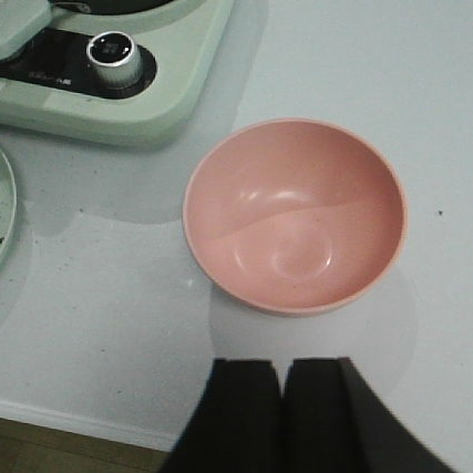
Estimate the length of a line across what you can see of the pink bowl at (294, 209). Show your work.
Physical size: about 12.8 cm
Edges: (221, 287), (365, 143)
Size in pixels = sqrt((365 - 221)^2 + (287 - 143)^2) = 204 px
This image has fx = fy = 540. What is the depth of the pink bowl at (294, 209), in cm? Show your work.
Distance = focal length * physical size / size in pixels = 540 * 12.8 / 204 = 33.9 cm
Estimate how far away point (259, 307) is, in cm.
29.0
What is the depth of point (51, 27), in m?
0.377
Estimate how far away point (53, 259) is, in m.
0.362
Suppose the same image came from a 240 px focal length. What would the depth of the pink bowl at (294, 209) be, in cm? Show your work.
Distance = focal length * physical size / size in pixels = 240 * 12.8 / 204 = 15.1 cm
